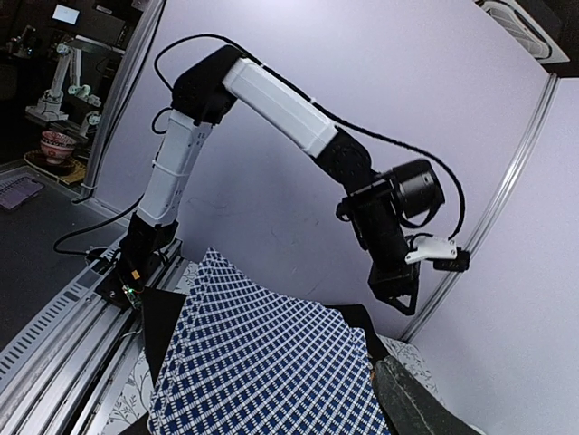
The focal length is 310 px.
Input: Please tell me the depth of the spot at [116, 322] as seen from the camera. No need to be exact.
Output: 17 in
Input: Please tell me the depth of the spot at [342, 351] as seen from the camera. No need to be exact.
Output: 4 in
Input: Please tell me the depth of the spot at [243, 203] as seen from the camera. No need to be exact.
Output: 29 in
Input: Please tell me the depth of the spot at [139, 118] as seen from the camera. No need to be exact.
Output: 26 in
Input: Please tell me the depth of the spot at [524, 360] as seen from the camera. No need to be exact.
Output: 19 in
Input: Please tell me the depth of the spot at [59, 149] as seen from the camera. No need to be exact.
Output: 27 in
